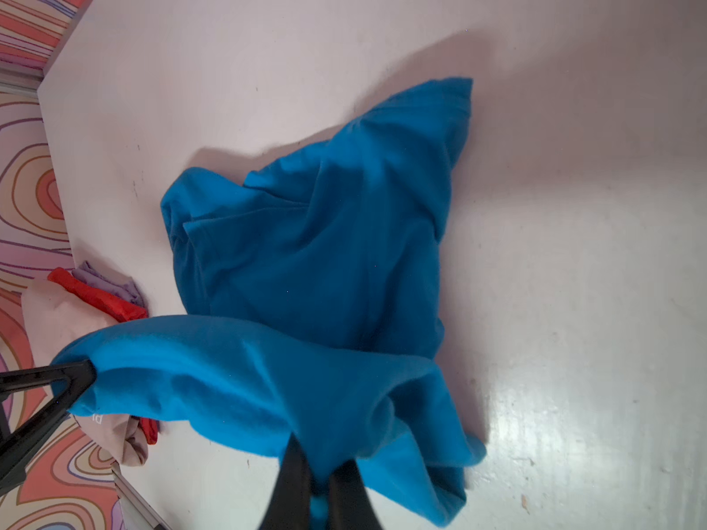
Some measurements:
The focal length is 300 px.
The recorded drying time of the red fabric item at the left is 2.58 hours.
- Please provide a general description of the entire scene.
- Two dark grippers hold parts of a blue piece of fabric that lies partly folded on a smooth, whitish surface. At the left, pale pink, red and purple fabric items lie together near the edge of the surface. Beyond that edge, a swirling pattern in pink, orange and red tones is visible.
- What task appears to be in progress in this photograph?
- Folding or handling a blue cloth
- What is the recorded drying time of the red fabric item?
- 2.58 hours
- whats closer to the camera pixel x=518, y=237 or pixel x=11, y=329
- Pixel x=518, y=237
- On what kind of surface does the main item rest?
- A smooth, whitish tabletop-like surface
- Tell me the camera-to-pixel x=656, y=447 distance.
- 13.8 centimeters
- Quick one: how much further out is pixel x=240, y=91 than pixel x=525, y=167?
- 7.4 centimeters
